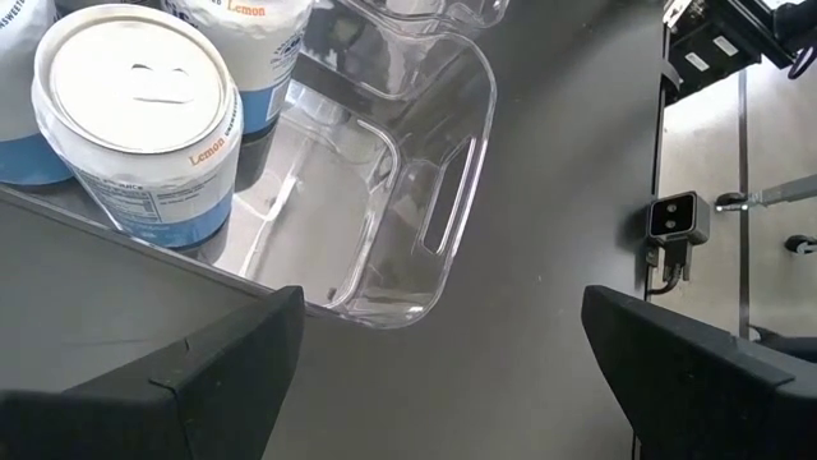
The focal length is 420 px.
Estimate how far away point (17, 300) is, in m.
0.20
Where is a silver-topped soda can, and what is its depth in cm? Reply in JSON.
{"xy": [134, 93], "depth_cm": 13.7}
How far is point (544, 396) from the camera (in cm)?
32.5
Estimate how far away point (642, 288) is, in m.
0.40
